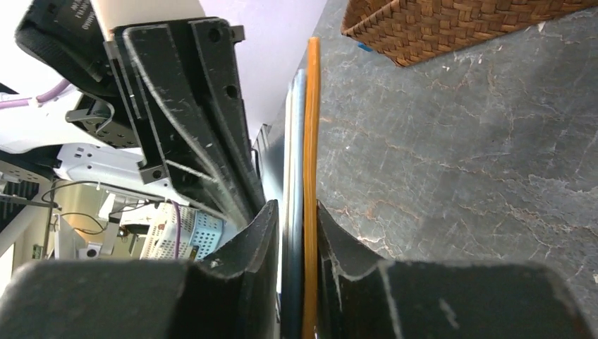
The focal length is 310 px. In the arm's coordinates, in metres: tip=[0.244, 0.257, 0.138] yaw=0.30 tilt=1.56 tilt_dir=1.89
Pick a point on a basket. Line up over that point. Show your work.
Basket: pixel (414, 30)
Going straight down, the gripper lands at: (470, 255)
Offset right in the image ≈ 0.048 m (measured in the arm's xy plane; from this camera angle, the point appears left of the landing spot)
Offset up in the image ≈ 0.168 m
Image right, in the arm's axes = (cos(yaw), sin(yaw)) = (cos(0.30), sin(0.30)) = (0.955, 0.296)
Image up, in the arm's axes = (-sin(yaw), cos(yaw)) = (-0.296, 0.955)
Move = offset right * image right + offset up * image up = 0.048 * (0.955, 0.296) + 0.168 * (-0.296, 0.955) = (-0.004, 0.175) m
Target = tip + move = (0.244, 0.257) + (-0.004, 0.175) = (0.240, 0.432) m
Length of the move = sqrt((-0.004)^2 + 0.175^2) = 0.175 m
Lined up before moving (within 0.02 m)? 0.175 >= 0.02, so no
